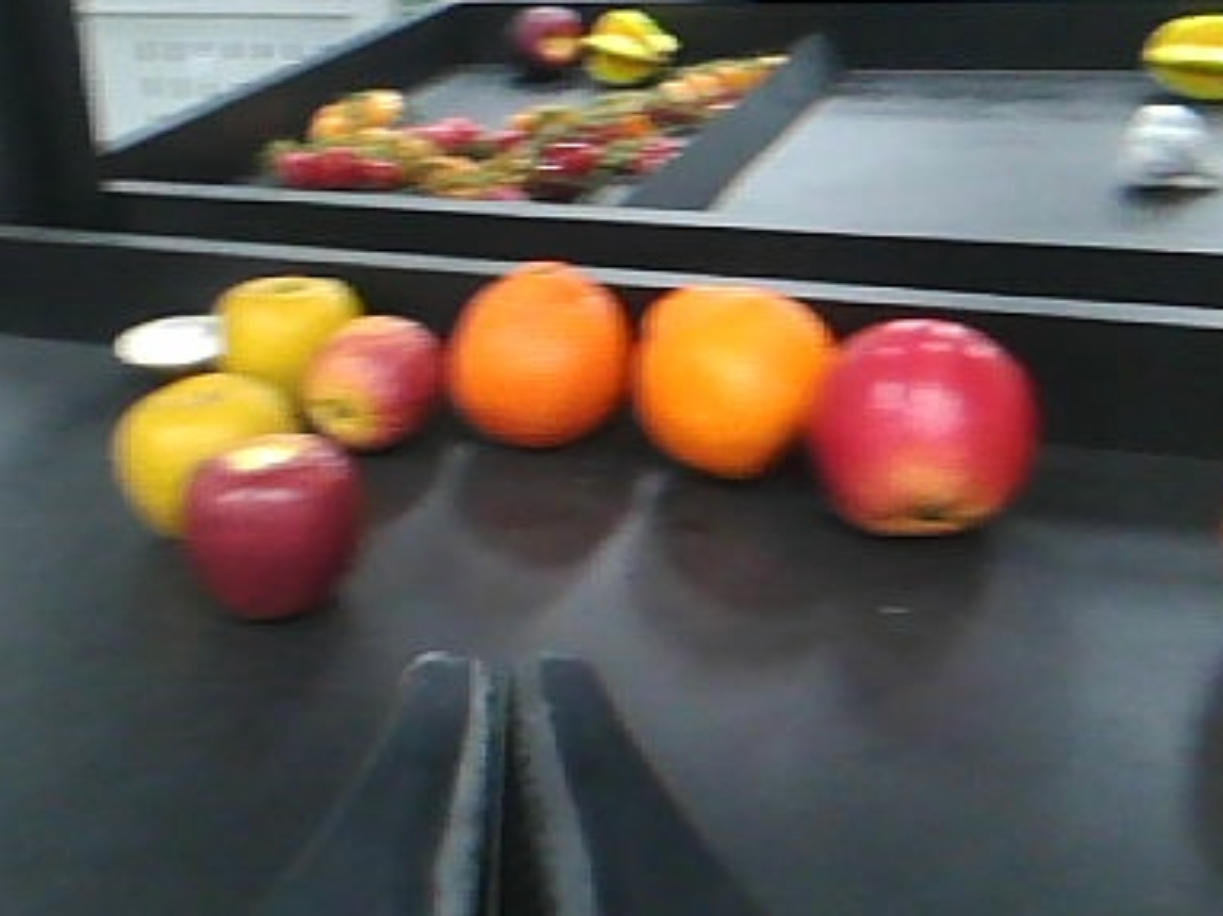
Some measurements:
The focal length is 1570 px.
Does the dark apple at pixel <276, 521> measure less than 10 cm from side to side? True or false?
true
Teleop here, how wide is the big apple at pixel <921, 422> so I can set the jaws? Give it in cm.
Side to side, the width of the big apple at pixel <921, 422> is about 9.9 cm.
Give me the direct distance from the oranges to the big apple at pixel <921, 422>. Give it in cm.
The big apple at pixel <921, 422> lies at a distance from the oranges of about 20.3 cm.
